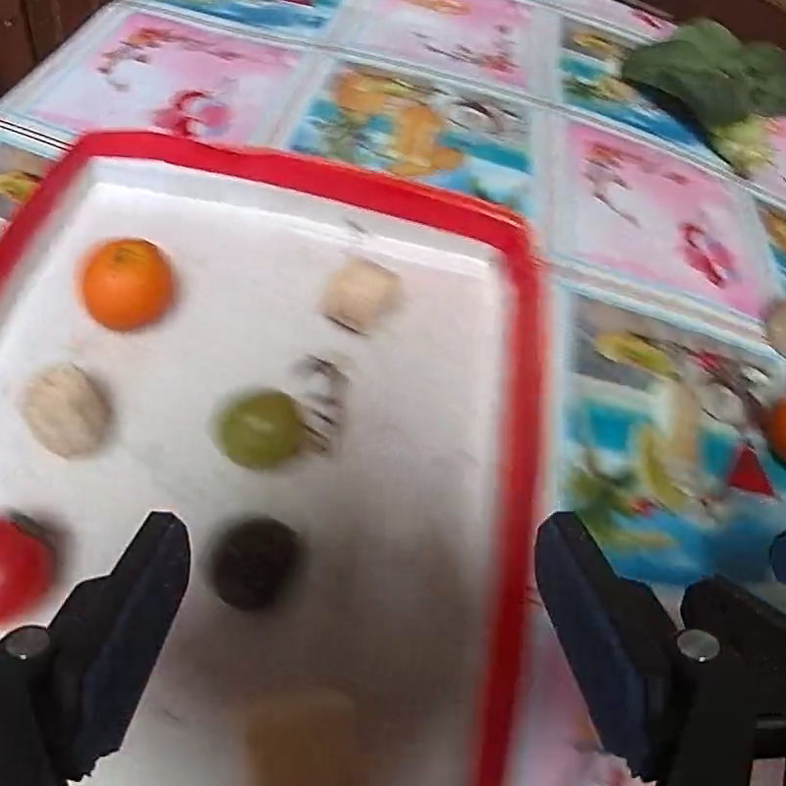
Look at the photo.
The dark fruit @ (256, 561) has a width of 2.3 centimetres.
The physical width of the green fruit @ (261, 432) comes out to 2.6 centimetres.
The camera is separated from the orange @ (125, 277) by 19.2 centimetres.
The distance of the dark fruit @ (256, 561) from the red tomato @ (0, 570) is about 7.2 centimetres.
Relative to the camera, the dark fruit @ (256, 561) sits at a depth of 15.3 centimetres.
